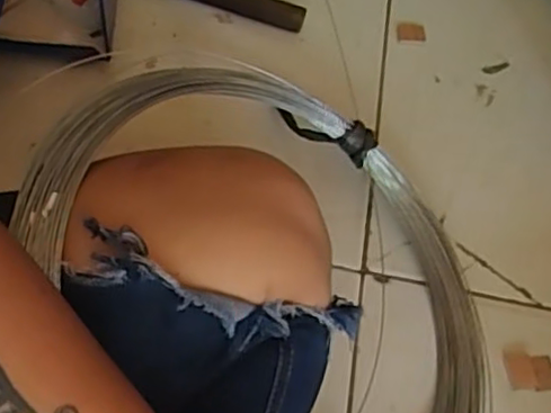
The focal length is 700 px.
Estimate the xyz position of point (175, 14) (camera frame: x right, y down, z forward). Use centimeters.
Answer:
(-9.6, -18.2, 64.7)

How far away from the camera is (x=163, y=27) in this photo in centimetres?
65.4

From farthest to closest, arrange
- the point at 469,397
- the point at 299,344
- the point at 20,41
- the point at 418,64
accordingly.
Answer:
1. the point at 418,64
2. the point at 20,41
3. the point at 469,397
4. the point at 299,344

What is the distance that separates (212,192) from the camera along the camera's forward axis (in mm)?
389

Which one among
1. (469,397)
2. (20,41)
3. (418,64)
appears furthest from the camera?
(418,64)

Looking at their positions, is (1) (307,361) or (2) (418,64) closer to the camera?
(1) (307,361)

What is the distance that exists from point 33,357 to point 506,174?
453mm

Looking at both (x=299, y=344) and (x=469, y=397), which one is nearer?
(x=299, y=344)

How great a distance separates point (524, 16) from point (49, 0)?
44.7 centimetres

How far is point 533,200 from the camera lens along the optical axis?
0.614 meters

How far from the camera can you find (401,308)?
0.547 meters

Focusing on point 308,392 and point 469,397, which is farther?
point 469,397

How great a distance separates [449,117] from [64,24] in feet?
1.145

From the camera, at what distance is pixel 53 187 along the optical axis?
0.381 metres

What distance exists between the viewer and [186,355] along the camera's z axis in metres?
0.361

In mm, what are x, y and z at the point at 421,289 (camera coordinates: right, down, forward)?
(110, 63, 555)

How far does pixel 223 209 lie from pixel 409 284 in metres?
0.224

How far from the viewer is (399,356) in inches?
20.85

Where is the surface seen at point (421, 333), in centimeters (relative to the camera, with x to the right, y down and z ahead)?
(10.6, 9.3, 53.9)

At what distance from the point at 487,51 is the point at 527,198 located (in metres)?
0.148

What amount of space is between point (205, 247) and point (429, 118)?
33.4cm

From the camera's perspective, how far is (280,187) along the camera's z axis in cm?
41.8

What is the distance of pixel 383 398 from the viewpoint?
1.685 feet
